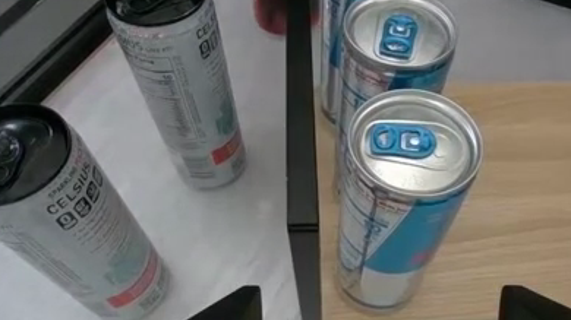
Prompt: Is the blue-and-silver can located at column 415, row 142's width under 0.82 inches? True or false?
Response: False

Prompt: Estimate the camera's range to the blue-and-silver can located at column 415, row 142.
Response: In camera coordinates, the blue-and-silver can located at column 415, row 142 has a depth of 7.1 inches.

